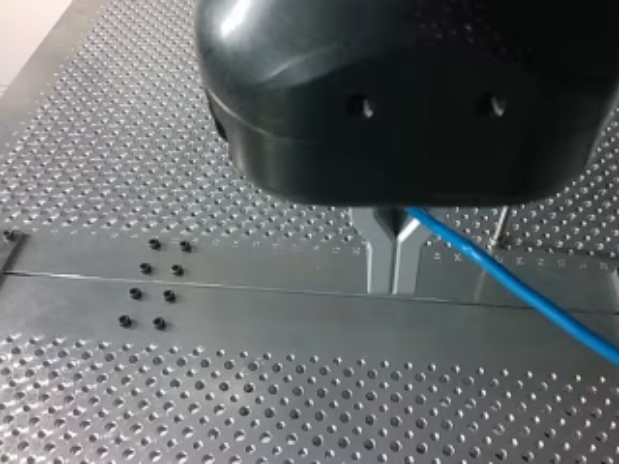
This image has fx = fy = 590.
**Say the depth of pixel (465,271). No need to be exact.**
55 cm

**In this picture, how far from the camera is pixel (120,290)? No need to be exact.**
55 cm

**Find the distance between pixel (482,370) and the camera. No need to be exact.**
48 cm

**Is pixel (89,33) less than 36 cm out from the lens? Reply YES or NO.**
NO

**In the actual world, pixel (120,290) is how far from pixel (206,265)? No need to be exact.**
8 cm

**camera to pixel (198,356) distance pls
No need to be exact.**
50 cm

